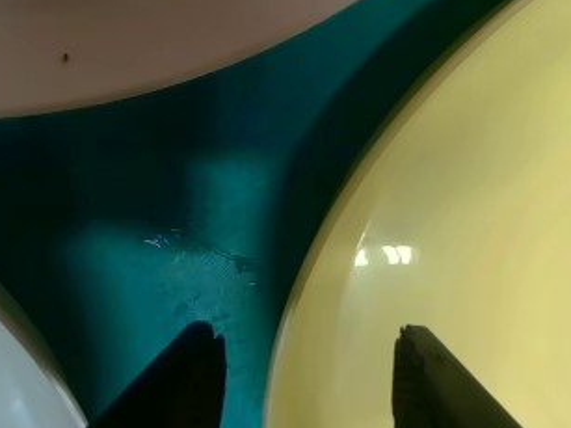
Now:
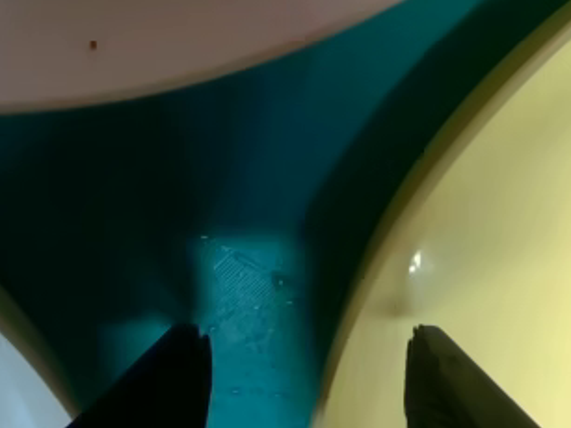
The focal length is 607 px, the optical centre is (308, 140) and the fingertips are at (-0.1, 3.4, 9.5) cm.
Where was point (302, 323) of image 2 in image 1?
[263, 301]
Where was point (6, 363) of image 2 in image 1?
out of view
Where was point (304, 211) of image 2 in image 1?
[262, 200]
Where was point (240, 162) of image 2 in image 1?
[203, 158]
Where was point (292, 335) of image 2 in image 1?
[255, 314]
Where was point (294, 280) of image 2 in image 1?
[255, 263]
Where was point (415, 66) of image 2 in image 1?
[356, 70]
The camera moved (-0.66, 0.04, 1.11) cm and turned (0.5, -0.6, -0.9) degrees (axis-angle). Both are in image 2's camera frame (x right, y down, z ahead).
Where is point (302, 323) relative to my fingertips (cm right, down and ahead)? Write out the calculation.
Match in image 1: (263, 301)
Lens distortion: small
With the camera's turn undone = (263, 301) rotated by (-0.5, 0.6, 0.9) degrees = (267, 306)
Disparity in x = 267 - 302 = -35 px
Pixels from centre = 267 - 308 = -41 px
Depth = (focal length * move right - pixels from centre * move ahead) / disparity = (607 * (-0.66) - (-41) * 1.11) / (-35) = (-400.62 - (-45.51)) / (-35) = -355.11 / (-35) = 10.1 cm
Right of the camera = (x - centre x) * depth / focal length = (302 - 308) * 10.1 / 607 = -0.1 cm
Down from the camera = (y - centre y) * depth / focal length = (323 - 140) * 10.1 / 607 = 3.0 cm
Offset = (right, down, depth) - fingertips = (-0.1, 3.0, 10.1) - (-0.1, 3.4, 9.5) = (0.0, -0.4, 0.6) cm
Would closing now pinch that exact spot? maybe
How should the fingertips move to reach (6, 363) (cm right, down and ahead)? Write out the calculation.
Match in image 1: out of view, so can't triangulate
Estimated depth ≈ 9.3 cm
Right of the camera = (x - centre x) * depth / focal length = (6 - 308) * 9.3 / 607 = -4.6 cm
Down from the camera = (y - centre y) * depth / focal length = (363 - 140) * 9.3 / 607 = 3.4 cm
Offset = (right, down, depth) - fingertips = (-4.6, 3.4, 9.3) - (-0.1, 3.4, 9.5) = (-4.5, 0.0, -0.2) cm
Would closing now pinch that exact spot? maybe
